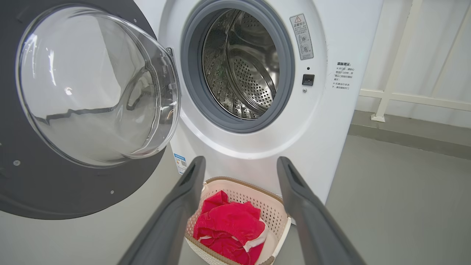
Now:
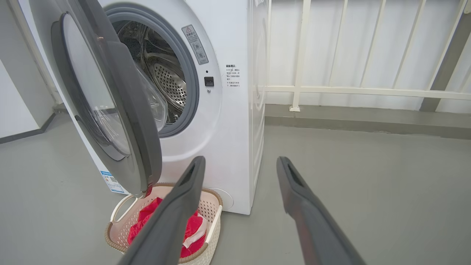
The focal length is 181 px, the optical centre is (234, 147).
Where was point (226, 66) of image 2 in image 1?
[338, 64]
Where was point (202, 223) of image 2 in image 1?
[264, 230]
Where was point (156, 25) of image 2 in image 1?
[261, 14]
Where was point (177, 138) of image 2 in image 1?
[254, 135]
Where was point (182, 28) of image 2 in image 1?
[290, 18]
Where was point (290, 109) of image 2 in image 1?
[373, 117]
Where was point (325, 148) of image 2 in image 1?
[414, 172]
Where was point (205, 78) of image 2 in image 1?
[304, 75]
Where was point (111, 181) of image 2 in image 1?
[181, 164]
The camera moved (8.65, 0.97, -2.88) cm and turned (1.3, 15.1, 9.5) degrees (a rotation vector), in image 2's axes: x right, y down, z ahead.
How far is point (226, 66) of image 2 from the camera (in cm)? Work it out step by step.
In image 1: (338, 64)
Lens distortion: small
With the camera's turn undone = (338, 64) rotated by (-1.3, -15.1, -9.5) degrees = (269, 66)
Shift in x = 269 - 226 = 43 px
Pixels from centre = 269 - 234 = 35 px
Depth = (focal length · move right - pixels from centre · move ahead) / shift = (181 · 8.65 - 35 · (-2.88)) / 43 = (1565.65 - (-100.8)) / 43 = 1666.45 / 43 = 38.8 cm
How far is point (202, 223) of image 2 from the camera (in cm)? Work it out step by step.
In image 1: (264, 230)
Lens distortion: small
With the camera's turn undone = (264, 230) rotated by (-1.3, -15.1, -9.5) degrees = (230, 231)
Shift in x = 230 - 202 = 28 px
Pixels from centre = 230 - 234 = -4 px
Depth = (focal length · move right - pixels from centre · move ahead) / shift = (181 · 8.65 - (-4) · (-2.88)) / 28 = (1565.65 - 11.52) / 28 = 1554.13 / 28 = 55.5 cm
